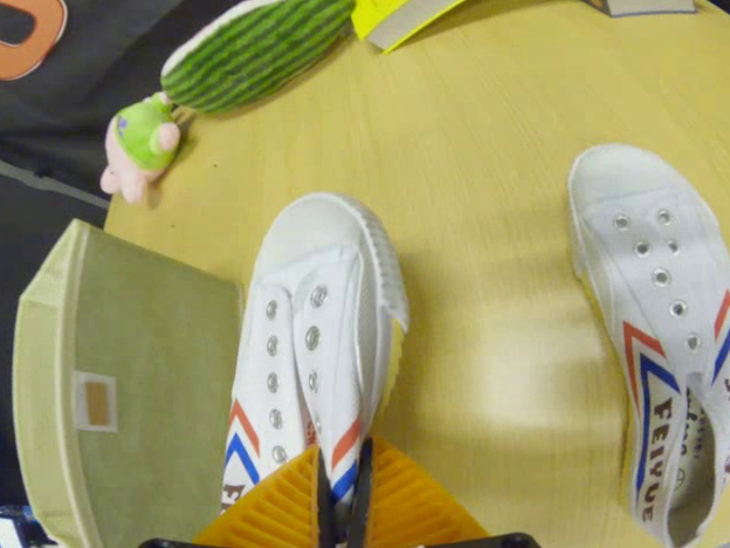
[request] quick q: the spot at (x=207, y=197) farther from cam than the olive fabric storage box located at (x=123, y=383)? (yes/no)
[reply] yes
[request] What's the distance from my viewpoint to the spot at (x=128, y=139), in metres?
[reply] 0.460 metres
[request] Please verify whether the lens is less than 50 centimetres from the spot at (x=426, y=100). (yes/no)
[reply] yes
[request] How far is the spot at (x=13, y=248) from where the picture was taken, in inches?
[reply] 25.8 inches
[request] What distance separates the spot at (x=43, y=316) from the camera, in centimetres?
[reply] 29.6 centimetres
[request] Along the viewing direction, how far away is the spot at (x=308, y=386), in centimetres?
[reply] 13.5 centimetres
